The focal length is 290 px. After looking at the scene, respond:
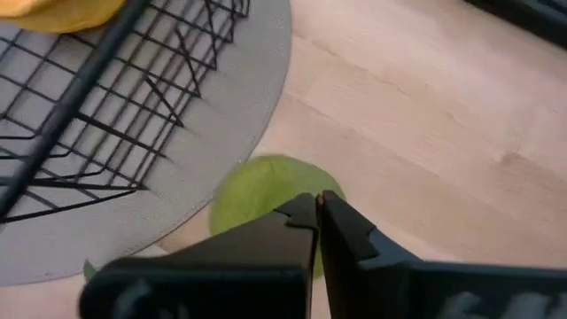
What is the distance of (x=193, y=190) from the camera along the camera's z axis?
0.20m

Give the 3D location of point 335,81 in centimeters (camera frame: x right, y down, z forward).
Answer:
(4.1, -6.2, 22.5)

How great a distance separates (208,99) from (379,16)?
0.16 metres

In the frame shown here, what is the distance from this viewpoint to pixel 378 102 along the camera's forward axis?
22.3cm

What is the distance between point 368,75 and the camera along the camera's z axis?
0.745 ft

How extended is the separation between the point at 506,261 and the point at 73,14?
0.36 meters

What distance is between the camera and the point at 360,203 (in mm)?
209

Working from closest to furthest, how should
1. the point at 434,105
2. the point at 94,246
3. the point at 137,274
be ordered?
the point at 137,274, the point at 94,246, the point at 434,105

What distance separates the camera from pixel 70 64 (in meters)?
0.22

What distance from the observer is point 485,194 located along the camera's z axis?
21.4 cm

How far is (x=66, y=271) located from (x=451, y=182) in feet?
0.93

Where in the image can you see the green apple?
[257, 191]

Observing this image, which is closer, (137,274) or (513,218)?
(137,274)

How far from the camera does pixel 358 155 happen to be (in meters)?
0.21

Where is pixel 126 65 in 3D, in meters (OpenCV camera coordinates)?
(-0.122, -0.074, 0.221)

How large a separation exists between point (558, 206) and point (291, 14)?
10.07 inches

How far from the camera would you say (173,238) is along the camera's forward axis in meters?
0.20

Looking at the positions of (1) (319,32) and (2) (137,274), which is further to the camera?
(1) (319,32)
